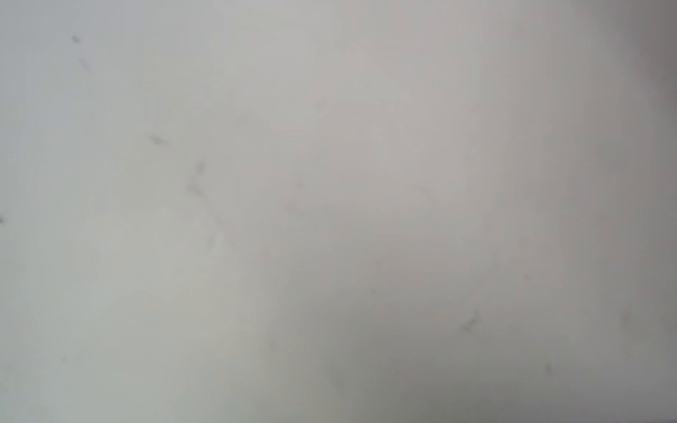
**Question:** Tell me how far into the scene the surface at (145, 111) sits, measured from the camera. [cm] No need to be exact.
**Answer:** Approximately 8 cm.

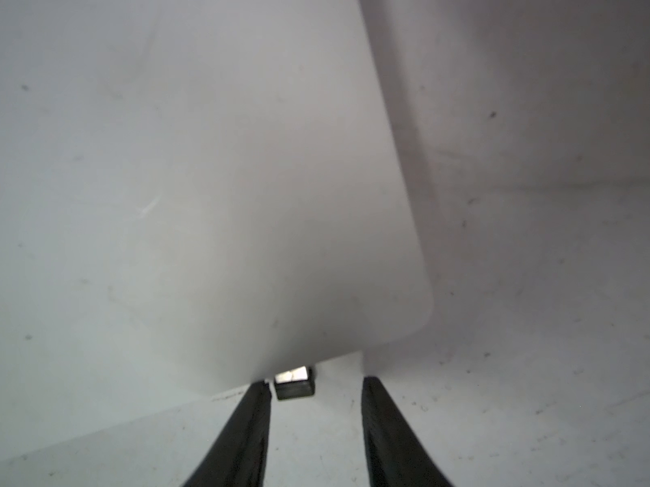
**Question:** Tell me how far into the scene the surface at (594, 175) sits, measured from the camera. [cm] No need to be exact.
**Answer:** Approximately 8 cm.

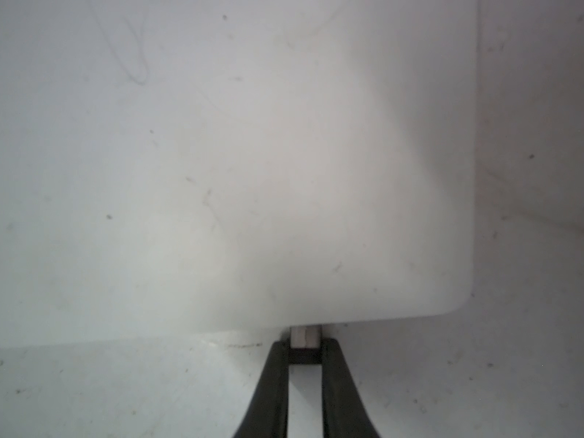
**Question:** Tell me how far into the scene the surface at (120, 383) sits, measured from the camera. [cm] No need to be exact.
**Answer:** Approximately 10 cm.

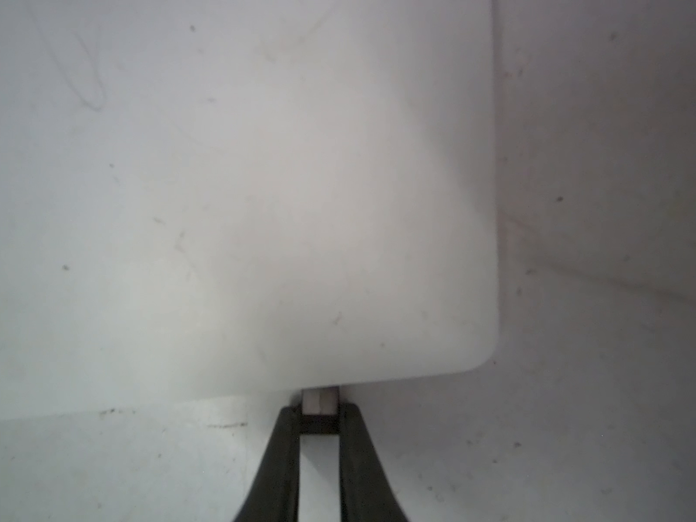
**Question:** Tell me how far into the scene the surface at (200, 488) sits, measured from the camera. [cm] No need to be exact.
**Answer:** Approximately 10 cm.

